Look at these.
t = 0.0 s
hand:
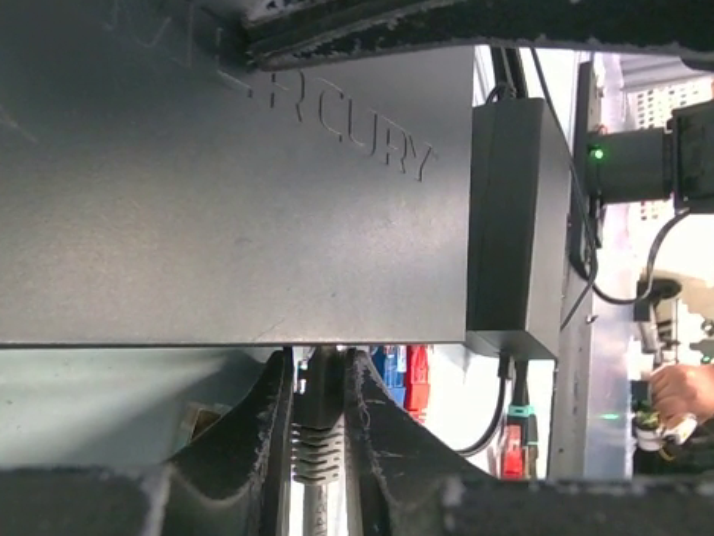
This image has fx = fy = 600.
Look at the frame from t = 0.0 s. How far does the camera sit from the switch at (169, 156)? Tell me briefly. Around 9.3 centimetres.
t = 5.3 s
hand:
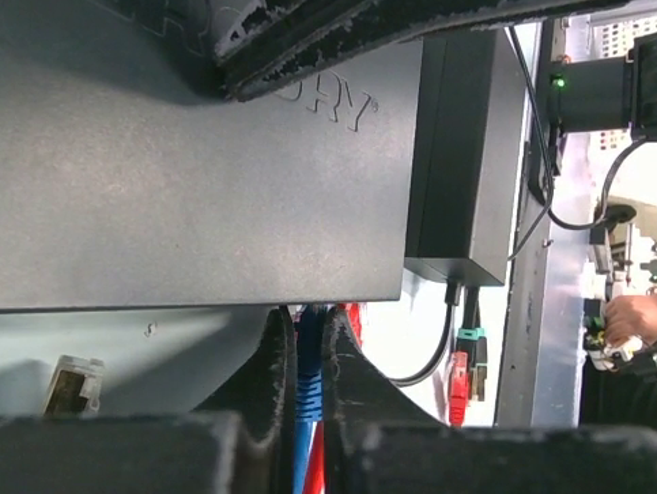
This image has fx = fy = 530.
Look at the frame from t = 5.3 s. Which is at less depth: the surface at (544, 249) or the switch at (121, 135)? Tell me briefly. Should be the switch at (121, 135).
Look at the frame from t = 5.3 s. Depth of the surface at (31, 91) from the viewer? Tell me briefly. The camera is 7.0 centimetres from the surface at (31, 91).
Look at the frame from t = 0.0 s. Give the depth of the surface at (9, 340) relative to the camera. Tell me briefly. 6.9 centimetres or so.
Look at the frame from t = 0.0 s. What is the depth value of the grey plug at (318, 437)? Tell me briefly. About 14.1 centimetres.
